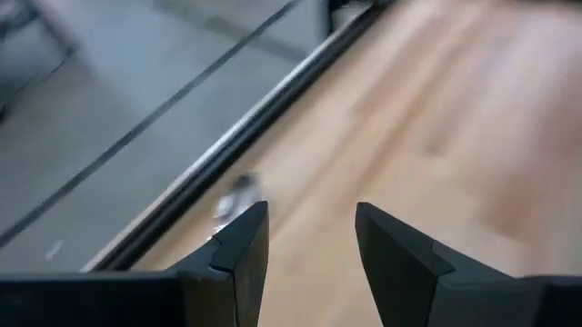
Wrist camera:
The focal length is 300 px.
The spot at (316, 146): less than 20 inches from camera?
Yes.
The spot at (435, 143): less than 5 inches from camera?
No.
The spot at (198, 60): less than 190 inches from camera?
Yes.
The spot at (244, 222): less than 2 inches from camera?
No.
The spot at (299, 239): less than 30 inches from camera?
Yes.
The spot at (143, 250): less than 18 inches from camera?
Yes.
